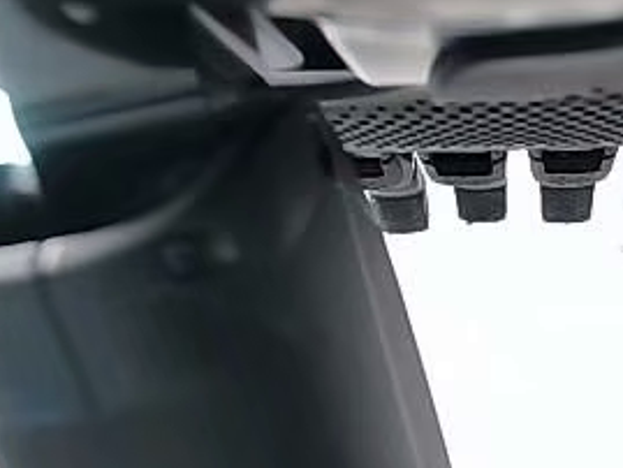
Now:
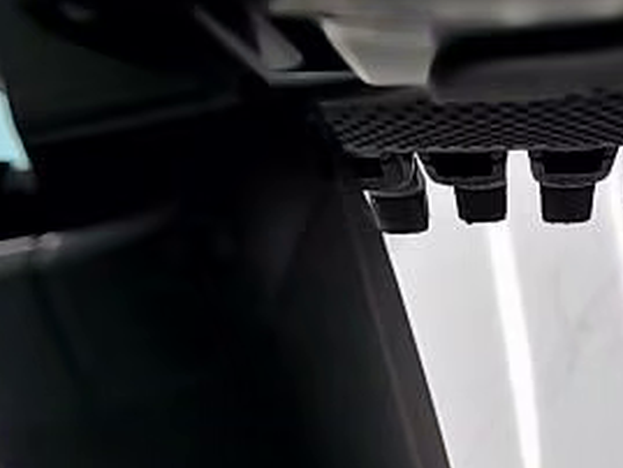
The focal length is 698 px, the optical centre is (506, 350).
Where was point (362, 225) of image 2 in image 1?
on the gripper
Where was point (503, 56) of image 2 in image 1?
on the gripper
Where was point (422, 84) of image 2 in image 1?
on the gripper
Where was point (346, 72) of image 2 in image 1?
on the gripper
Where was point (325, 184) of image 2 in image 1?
on the gripper
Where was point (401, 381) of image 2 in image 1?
on the gripper
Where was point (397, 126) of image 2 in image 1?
on the gripper
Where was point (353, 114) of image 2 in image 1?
on the gripper
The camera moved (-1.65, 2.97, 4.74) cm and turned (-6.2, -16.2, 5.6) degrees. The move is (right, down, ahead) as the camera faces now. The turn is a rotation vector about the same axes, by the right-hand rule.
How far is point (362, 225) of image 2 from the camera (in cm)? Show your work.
Match in image 1: it moves with the camera, so can't triangulate
Depth by eye: about 6.2 cm
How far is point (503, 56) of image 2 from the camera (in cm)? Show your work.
Match in image 1: it moves with the camera, so can't triangulate
Depth by eye: about 5.7 cm
